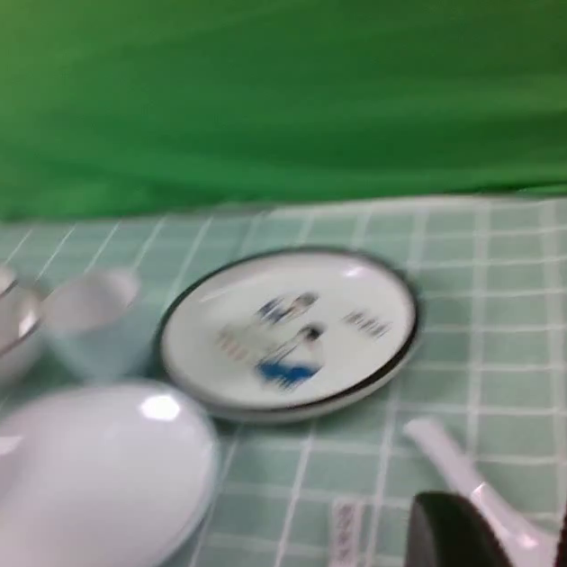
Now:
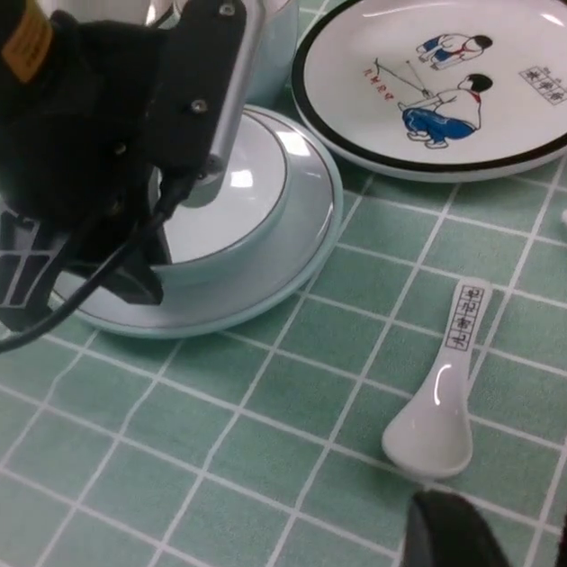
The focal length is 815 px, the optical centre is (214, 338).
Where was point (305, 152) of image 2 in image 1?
[178, 415]
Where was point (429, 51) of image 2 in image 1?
[266, 314]
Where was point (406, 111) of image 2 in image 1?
[256, 366]
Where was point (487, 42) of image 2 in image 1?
[311, 299]
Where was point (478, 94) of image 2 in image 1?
[314, 341]
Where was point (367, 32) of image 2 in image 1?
[211, 309]
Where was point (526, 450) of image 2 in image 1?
out of view
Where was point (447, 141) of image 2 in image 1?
[296, 384]
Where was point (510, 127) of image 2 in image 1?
[345, 363]
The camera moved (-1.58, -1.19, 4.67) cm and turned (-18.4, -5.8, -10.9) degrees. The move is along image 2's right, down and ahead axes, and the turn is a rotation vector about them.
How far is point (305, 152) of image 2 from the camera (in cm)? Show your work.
Match in image 1: (178, 415)
Lens distortion: small
Corrected for the turn = (178, 415) rotated by (18.4, 5.8, 10.9) degrees = (272, 151)
Disparity in x = 272 - 305 = -33 px
Pixels from centre = 272 - 214 = 58 px
Depth = (focal length · move right - pixels from centre · move ahead) / disparity = (815 · (-1.58) - 58 · 4.67) / (-33) = (-1287.7 - 270.86) / (-33) = -1558.56 / (-33) = 47.2 cm
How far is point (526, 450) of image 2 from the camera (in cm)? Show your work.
Match in image 1: out of view, so can't triangulate
Depth by eye ≈ 37.2 cm
